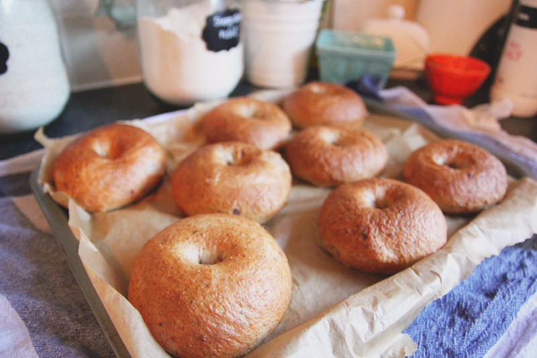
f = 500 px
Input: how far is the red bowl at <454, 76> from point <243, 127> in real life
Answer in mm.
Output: About 289 mm
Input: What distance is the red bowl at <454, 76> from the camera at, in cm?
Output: About 62.8 cm
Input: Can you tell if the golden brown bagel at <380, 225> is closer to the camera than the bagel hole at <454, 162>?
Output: Yes
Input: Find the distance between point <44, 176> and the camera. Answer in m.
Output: About 0.466 m
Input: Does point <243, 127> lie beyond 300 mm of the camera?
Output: Yes
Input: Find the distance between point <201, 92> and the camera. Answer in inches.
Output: About 22.7 in
